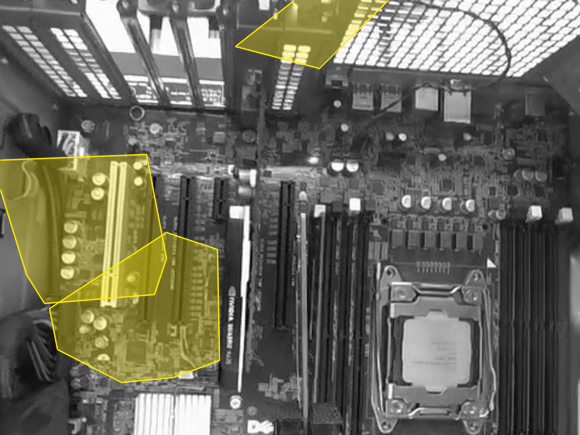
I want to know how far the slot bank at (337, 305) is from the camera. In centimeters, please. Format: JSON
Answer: {"estimate_cm": 29.5}
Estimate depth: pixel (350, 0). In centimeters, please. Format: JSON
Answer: {"estimate_cm": 20.8}
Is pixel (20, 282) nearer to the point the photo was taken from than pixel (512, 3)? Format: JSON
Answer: {"estimate": false}
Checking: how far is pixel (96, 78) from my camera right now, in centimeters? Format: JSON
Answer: {"estimate_cm": 25.7}
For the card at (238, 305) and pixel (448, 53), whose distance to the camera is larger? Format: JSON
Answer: {"estimate": "pixel (448, 53)"}
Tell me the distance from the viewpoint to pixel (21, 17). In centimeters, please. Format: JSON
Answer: {"estimate_cm": 19.7}
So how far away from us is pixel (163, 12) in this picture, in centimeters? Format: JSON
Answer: {"estimate_cm": 19.9}
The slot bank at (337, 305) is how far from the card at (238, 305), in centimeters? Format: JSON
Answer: {"estimate_cm": 8.9}
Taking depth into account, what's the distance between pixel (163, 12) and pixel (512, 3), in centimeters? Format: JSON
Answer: {"estimate_cm": 14.8}
